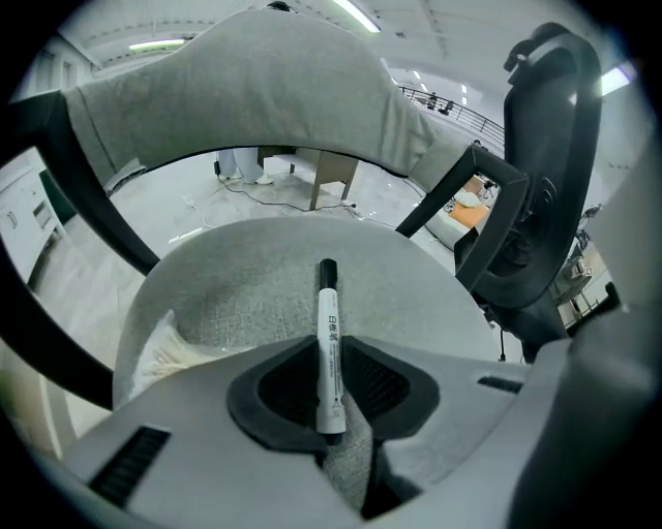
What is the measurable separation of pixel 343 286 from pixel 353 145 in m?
0.26

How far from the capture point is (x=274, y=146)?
0.23 m

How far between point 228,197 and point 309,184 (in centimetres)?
77.7

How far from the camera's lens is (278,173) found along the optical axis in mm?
1513

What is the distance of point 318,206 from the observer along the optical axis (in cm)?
117.6

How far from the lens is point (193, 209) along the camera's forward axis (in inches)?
33.81

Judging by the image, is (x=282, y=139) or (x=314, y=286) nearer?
(x=314, y=286)

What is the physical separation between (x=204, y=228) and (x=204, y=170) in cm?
120.6

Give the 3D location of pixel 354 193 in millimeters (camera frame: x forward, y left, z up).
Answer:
(1540, -262, 709)

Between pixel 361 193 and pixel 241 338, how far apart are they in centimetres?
173.7

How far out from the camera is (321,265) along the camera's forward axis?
16.2 centimetres

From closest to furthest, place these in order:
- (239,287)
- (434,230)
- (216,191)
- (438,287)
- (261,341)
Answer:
(261,341), (239,287), (438,287), (216,191), (434,230)

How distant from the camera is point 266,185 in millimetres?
1269

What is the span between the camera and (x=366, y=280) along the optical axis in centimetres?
17.0

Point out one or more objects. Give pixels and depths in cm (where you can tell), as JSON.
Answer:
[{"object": "seat", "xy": [248, 289], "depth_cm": 13.3}, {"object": "packet", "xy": [169, 349]}, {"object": "marker", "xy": [329, 347], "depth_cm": 10.5}]

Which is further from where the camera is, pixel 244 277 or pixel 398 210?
pixel 398 210

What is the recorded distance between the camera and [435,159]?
0.684 feet

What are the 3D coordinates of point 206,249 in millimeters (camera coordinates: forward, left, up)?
(156, 144, 14)
